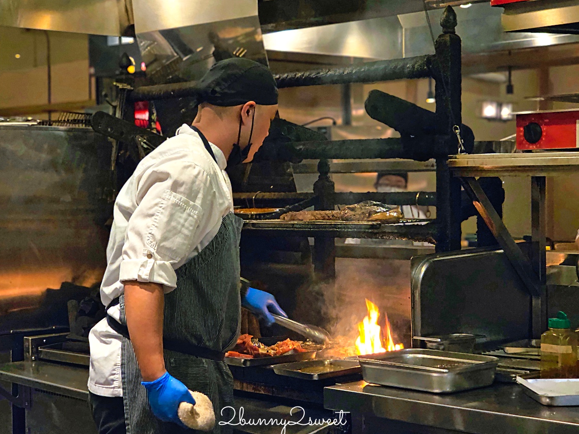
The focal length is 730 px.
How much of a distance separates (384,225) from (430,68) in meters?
0.57

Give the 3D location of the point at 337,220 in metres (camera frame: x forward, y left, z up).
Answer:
(2.77, -0.18, -0.01)

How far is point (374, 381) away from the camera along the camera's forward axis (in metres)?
2.10

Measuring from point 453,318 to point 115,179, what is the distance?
204cm

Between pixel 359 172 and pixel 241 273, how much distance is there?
74cm

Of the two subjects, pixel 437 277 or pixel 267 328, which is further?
pixel 267 328

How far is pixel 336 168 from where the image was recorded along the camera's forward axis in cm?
341

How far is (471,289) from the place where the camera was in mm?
2421

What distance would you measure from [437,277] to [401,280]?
1.05 metres

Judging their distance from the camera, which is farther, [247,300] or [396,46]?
[396,46]

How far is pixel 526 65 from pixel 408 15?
1083 mm

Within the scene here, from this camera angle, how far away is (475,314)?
8.00 ft

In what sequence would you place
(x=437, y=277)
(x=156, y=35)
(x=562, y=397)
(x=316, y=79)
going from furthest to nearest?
(x=156, y=35)
(x=316, y=79)
(x=437, y=277)
(x=562, y=397)

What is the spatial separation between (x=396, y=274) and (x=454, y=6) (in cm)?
125

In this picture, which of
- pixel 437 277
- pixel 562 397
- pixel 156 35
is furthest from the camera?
pixel 156 35

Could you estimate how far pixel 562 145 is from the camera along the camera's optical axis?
2.25m

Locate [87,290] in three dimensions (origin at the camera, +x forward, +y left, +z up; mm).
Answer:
(3669, 1012, -366)

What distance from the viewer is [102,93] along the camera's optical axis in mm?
5802

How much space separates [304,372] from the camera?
2.33 m

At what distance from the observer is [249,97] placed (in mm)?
2082

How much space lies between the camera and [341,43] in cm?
383

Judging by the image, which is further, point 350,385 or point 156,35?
point 156,35

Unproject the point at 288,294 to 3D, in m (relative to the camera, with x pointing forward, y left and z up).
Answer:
(3.23, 0.00, -0.34)
